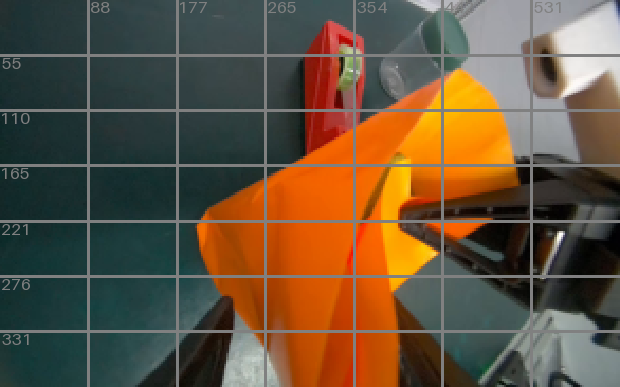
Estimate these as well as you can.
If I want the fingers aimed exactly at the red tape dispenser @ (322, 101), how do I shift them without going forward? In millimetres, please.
About 21 millimetres right and 57 millimetres up.
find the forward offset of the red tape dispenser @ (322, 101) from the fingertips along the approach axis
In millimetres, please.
Around 216 millimetres to go.
